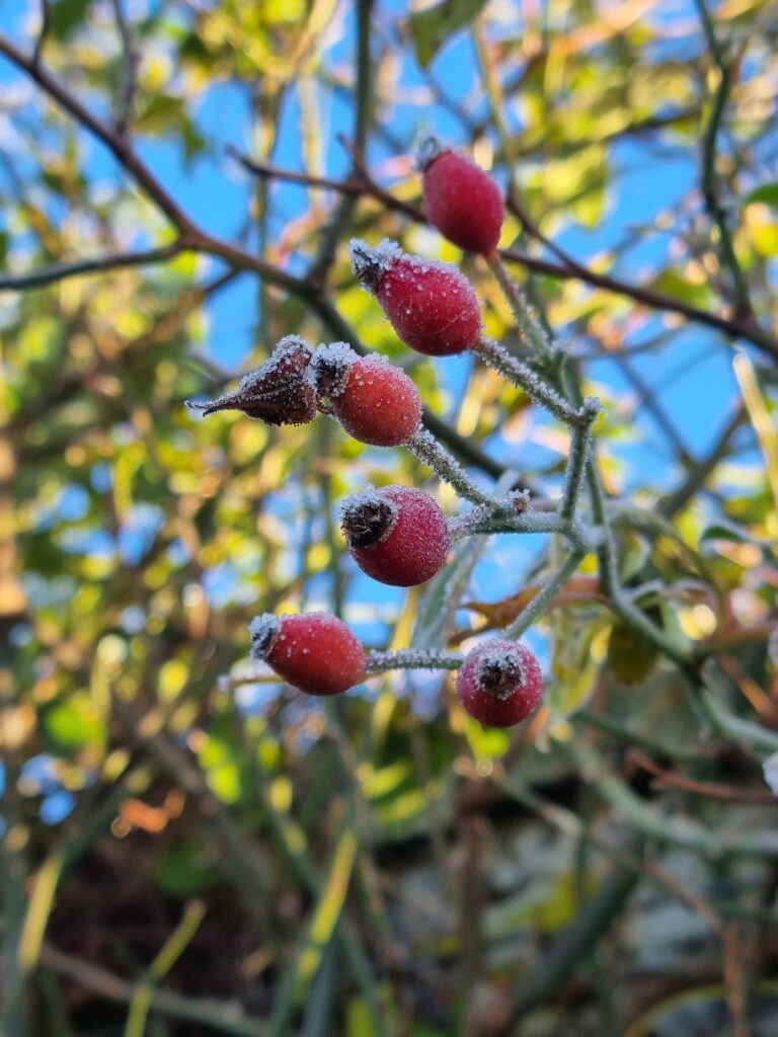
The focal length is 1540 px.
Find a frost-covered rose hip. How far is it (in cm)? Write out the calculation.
Position in the image: (273, 388)
Endpoints: (205, 414), (308, 372)
Apparent span = √((308 − 205)² + (414 − 372)²) = 111 px
Physical span ≈ 1.3 cm
Distance = focal length × physical span ÷ apparent span = 1540 × 1.3 ÷ 111 = 18.0 cm
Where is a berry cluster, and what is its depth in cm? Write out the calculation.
Position in the image: (395, 420)
Endpoints: (391, 660), (424, 142)
Apparent span = √((424 − 391)² + (660 − 142)²) = 519 px
Physical span ≈ 6.2 cm
Distance = focal length × physical span ÷ apparent span = 1540 × 6.2 ÷ 519 = 18.4 cm
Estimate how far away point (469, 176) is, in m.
0.224
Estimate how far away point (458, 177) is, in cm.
22.4
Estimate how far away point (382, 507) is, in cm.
17.8
